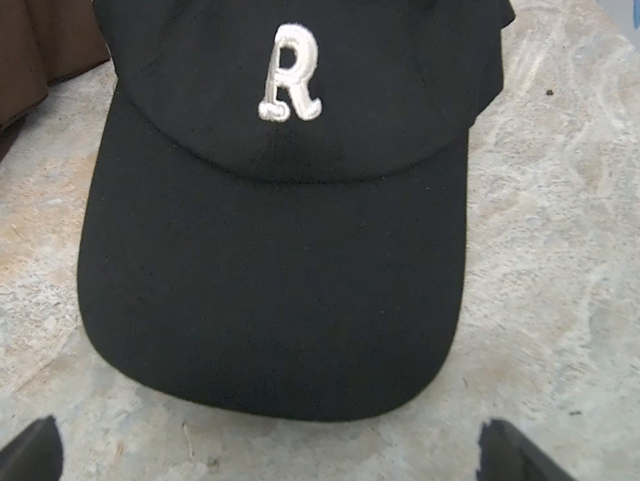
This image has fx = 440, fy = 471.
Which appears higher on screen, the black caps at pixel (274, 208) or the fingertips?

the black caps at pixel (274, 208)

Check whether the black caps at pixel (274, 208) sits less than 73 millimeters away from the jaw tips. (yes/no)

no

